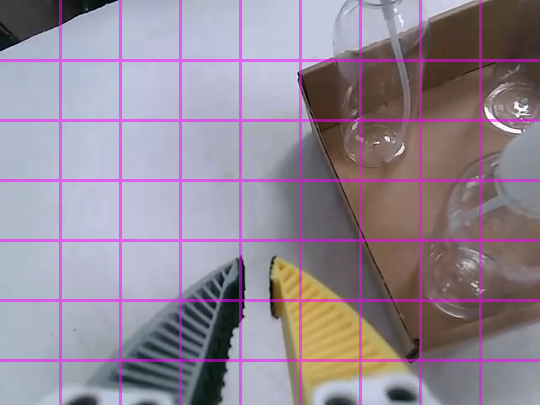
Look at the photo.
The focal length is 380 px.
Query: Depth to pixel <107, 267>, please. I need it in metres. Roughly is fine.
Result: 0.23 meters
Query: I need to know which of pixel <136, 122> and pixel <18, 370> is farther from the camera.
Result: pixel <136, 122>
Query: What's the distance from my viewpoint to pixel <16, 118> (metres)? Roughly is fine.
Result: 0.29 meters
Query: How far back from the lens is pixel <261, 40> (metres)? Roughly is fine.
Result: 0.28 meters
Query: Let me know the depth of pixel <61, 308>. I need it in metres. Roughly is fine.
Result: 0.23 meters
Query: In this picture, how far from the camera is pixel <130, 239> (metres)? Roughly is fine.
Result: 0.24 meters
